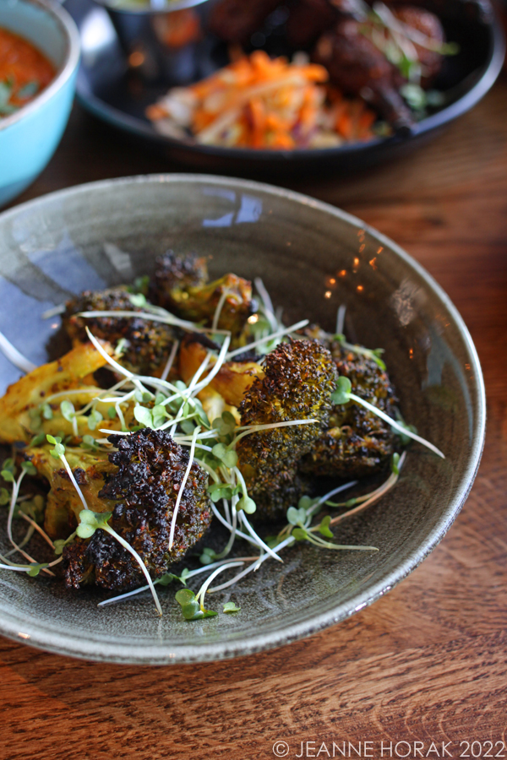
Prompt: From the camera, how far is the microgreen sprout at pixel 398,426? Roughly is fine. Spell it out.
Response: Two hundred sixty-three millimetres.

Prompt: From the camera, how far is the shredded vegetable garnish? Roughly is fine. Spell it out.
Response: Four hundred twenty-six millimetres.

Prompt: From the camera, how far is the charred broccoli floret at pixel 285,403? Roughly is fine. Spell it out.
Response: Two hundred forty-three millimetres.

